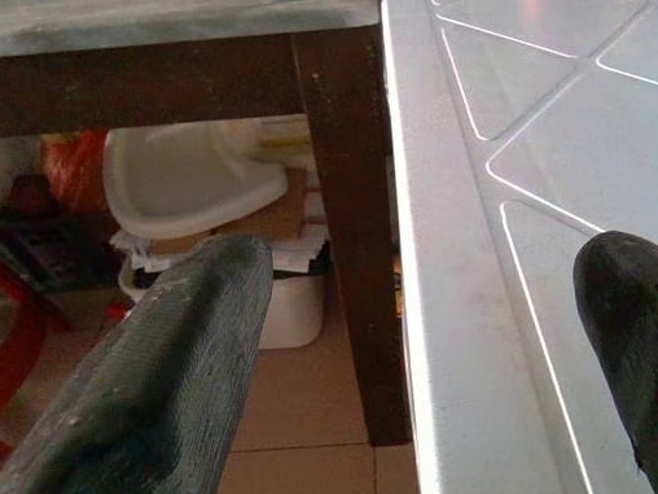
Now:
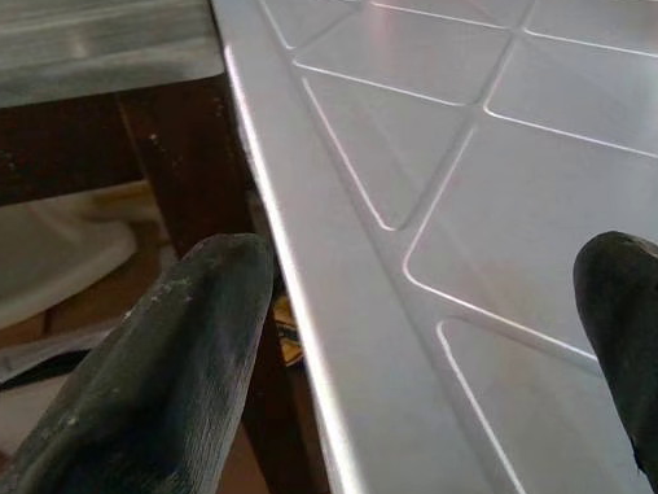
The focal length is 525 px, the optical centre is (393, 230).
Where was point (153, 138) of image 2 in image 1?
[315, 76]
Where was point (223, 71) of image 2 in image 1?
[378, 22]
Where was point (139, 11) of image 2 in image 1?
out of view
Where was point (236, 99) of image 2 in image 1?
[384, 46]
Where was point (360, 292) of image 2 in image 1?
[447, 177]
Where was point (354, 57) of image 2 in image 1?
[489, 13]
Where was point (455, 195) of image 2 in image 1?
[546, 122]
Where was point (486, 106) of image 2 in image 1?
[598, 60]
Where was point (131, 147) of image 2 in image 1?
[297, 81]
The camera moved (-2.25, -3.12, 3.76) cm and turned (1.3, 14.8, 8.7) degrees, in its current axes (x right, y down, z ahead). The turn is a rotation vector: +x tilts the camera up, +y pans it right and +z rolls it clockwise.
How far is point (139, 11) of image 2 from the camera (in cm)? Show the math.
Same point in image 1: out of view, so can't triangulate
Estimated depth ≈ 32.9 cm
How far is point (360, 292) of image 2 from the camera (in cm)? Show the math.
Same point in image 1: (447, 177)
Lens distortion: small
With the camera's turn undone = (447, 177) rotated by (-1.3, -14.8, -8.7) degrees = (303, 191)
Parallax in y = 191 - 292 = -101 px
Pixels from centre = 191 - 230 = -39 px
Depth = (focal length × move down - pixels from centre × move ahead) / parallax = (525 × (-3.12) - (-39) × 3.76) / (-101) = (-1638 - (-146.64)) / (-101) = -1491.36 / (-101) = 14.8 cm
